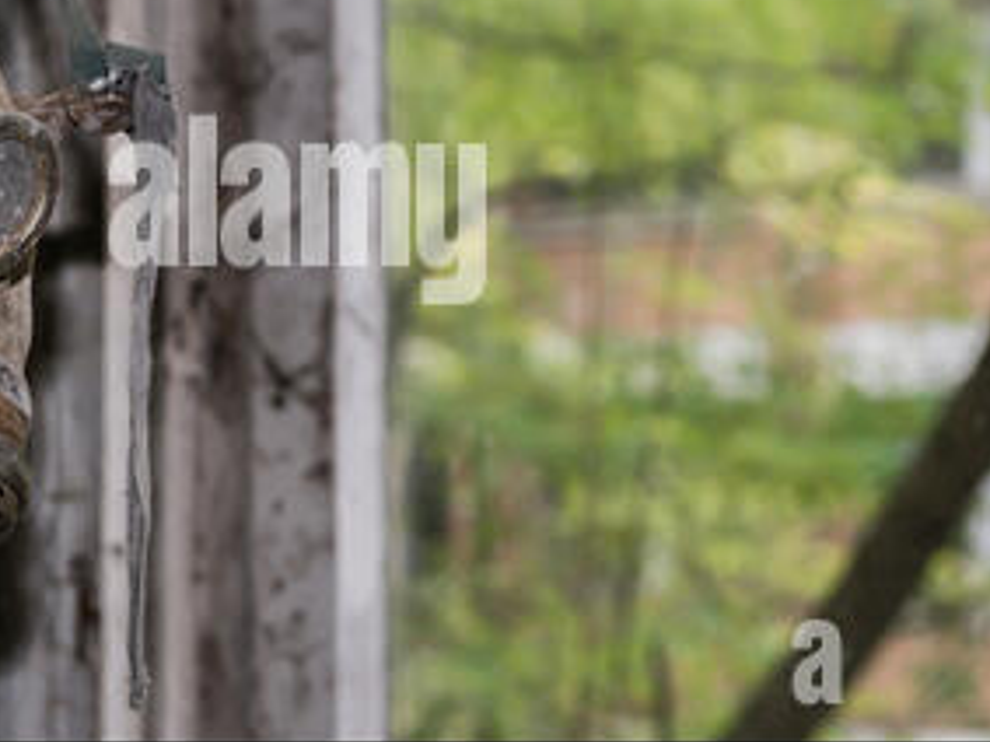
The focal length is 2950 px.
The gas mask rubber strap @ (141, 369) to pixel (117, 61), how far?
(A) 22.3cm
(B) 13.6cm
(B) 13.6cm
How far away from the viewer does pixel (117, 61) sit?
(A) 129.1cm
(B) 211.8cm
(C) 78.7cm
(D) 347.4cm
(A) 129.1cm
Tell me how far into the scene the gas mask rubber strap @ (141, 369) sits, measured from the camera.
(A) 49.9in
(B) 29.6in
(A) 49.9in
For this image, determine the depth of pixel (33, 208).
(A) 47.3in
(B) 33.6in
(A) 47.3in
